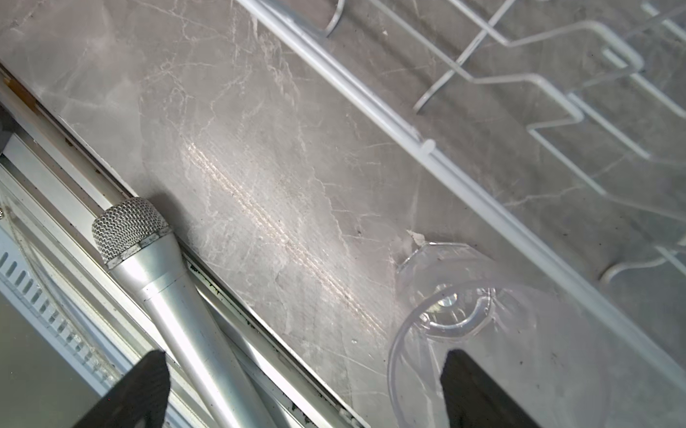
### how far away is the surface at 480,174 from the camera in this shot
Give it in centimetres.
21.8 cm

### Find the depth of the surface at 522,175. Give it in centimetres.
21.6 cm

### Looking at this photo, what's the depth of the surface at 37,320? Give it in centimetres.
26.9 cm

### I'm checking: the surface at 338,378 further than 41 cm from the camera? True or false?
false

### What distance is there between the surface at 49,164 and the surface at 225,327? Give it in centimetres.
19.2 cm

